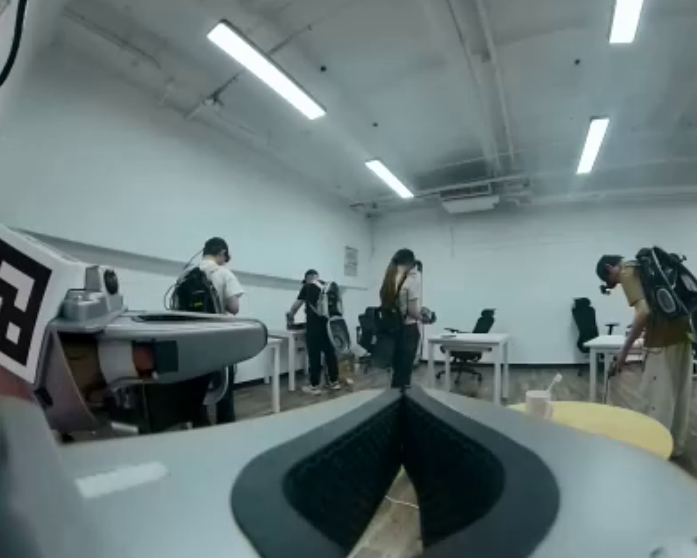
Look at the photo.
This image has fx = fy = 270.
Operator: Find the distance between the surface at x=647, y=188 and the surface at x=498, y=393. Report lengths in metres. Just the number.
Robot: 3.67
Operator: Guess how far the surface at x=462, y=184 is from the lens. Report lengths in metres. Just the number.
Robot: 3.59
Operator: What is the direct line distance between the surface at x=303, y=104 and the surface at x=462, y=184? Report lengths in metres. Just the number.
Robot: 2.57
Operator: Estimate depth: the surface at x=360, y=50. Report lengths in metres. Just the number.
Robot: 2.04
Operator: Determine the distance from the surface at x=360, y=50 to the surface at x=350, y=191. Report lengths in metres. Just the number.
Robot: 2.64
Operator: Work out how far the surface at x=647, y=188 is from the camera's viewpoint. Report lengths in metres. Just the number.
Robot: 2.21
Operator: What's the range from the camera to the surface at x=303, y=104? Report lengths in metres. Just the number.
Robot: 2.12
Operator: Please report the distance between the lens and the surface at x=357, y=97. Report lengths in metres. Just the number.
Robot: 2.64
